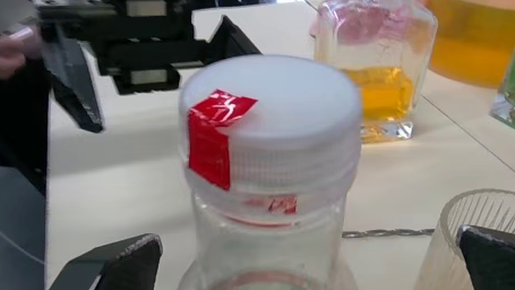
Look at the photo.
In reality, the white cap at pixel (x=294, y=146) is 3.6 centimetres wide.
